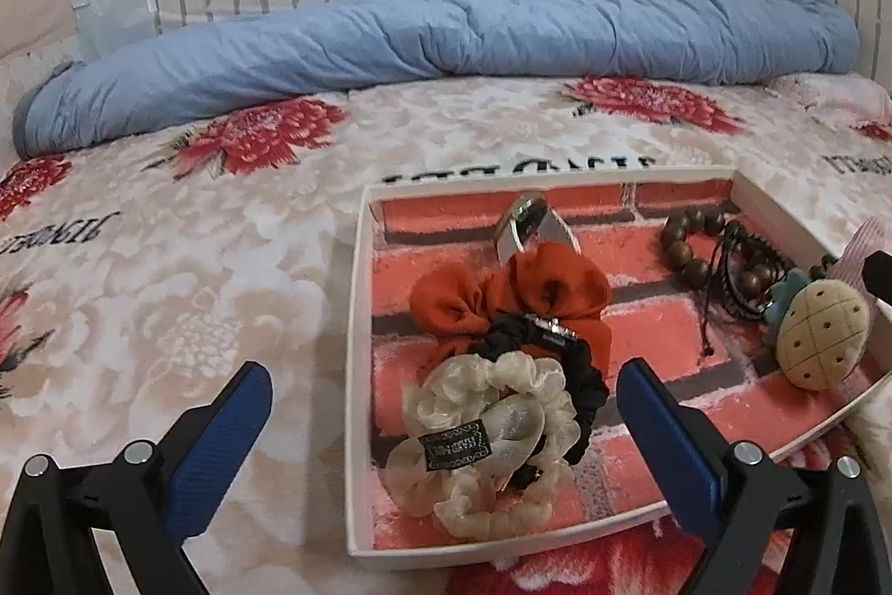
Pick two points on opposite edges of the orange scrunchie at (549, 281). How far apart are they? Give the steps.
Physical size ≈ 9.2 cm
Edge pixels: (410, 309), (601, 311)
Apparent size = √((601 − 410)² + (311 − 309)²) = 191 px
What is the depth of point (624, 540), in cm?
12.7
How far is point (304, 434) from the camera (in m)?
0.176
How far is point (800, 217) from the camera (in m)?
0.291
